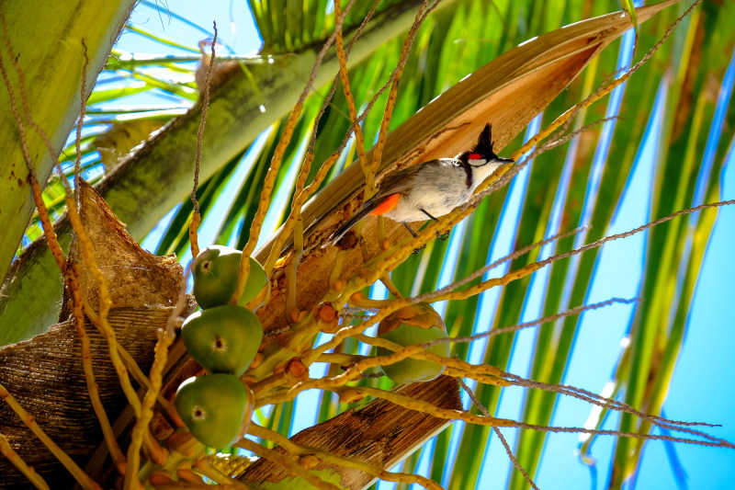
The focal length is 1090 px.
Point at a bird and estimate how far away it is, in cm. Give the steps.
Position in the image: (429, 188)
Opposite edges: (328, 241), (510, 158)
Size in the image = √((510 − 328)² + (241 − 158)²) = 200 px
Actual size ≈ 18.0 cm
Depth = focal length × actual size / size in the image = 1090 × 18.0 / 200 = 98.1 cm
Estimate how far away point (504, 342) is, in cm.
91.7
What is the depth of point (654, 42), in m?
0.970
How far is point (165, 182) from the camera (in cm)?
91.3
